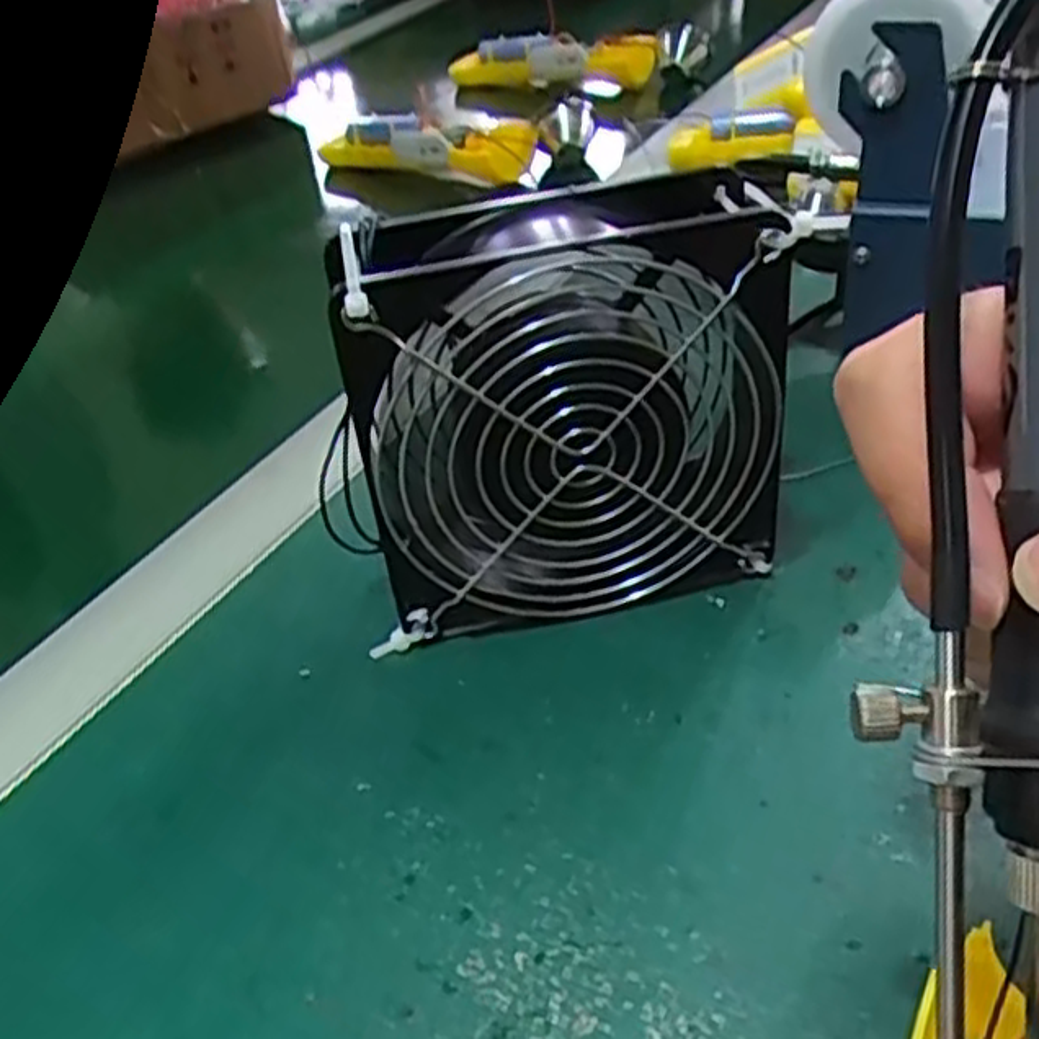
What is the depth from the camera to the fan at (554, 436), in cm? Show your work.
Opposite edges: (326, 249), (843, 249)
True size parallel to the image plane ≈ 15.4 cm
Apparent size = 843 - 326 = 517 px
Focal length ≈ 1030 px
Distance from the camera = focal length × true size / apparent size = 1030 × 15.4 / 517 = 30.7 cm
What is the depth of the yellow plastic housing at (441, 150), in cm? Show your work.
Opposite edges: (322, 145), (534, 154)
True size parallel to the image plane ≈ 14.2 cm
Apparent size = √((534 - 322)² + (154 - 145)²) = 212 px
Distance from the camera = focal length × true size / apparent size = 1030 × 14.2 / 212 = 69.0 cm
